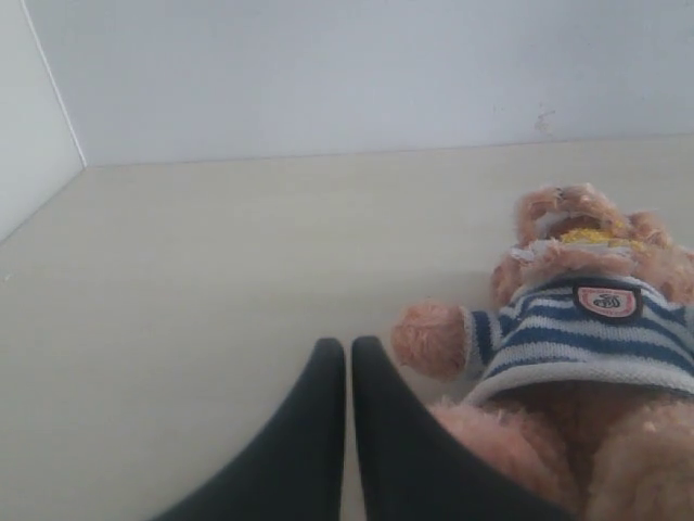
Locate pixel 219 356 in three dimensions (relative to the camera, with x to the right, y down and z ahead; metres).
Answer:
(-0.092, 0.088, 0.394)

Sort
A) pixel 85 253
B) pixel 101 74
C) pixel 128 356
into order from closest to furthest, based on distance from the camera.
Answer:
pixel 128 356, pixel 85 253, pixel 101 74

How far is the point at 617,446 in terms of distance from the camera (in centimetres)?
21.7

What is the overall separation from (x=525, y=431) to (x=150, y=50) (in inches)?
22.39

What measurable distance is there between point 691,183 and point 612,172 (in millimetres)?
71

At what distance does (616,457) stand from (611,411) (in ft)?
0.10

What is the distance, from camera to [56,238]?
0.56m

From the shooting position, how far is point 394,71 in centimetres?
59.8

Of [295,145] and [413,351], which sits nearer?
[413,351]

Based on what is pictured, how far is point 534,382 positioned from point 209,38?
0.51m

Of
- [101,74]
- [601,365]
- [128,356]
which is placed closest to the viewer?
[601,365]

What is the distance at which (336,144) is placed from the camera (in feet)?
2.16

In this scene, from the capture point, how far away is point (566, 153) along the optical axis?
0.61 meters

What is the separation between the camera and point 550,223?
353mm

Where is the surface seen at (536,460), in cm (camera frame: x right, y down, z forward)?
(7.9, 9.2, 22.1)

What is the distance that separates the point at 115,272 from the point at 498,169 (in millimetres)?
411

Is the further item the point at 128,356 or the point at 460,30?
the point at 460,30

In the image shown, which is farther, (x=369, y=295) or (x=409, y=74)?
(x=409, y=74)

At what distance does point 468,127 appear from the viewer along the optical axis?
62.6 cm

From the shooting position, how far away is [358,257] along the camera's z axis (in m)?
0.48

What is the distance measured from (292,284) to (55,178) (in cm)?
38.9

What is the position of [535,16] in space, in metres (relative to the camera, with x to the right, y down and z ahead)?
(0.195, -0.224, 0.551)

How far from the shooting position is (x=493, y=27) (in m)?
0.56
